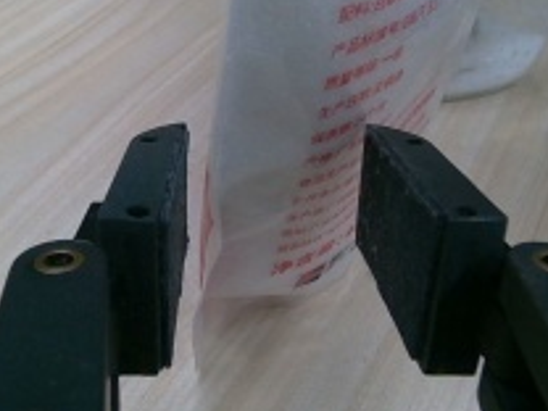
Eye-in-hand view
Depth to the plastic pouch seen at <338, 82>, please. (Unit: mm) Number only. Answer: 100
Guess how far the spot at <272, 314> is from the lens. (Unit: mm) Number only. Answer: 167
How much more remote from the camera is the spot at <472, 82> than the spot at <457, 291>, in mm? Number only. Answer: 148
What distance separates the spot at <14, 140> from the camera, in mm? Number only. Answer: 191
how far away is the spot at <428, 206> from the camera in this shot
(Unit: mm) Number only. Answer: 81
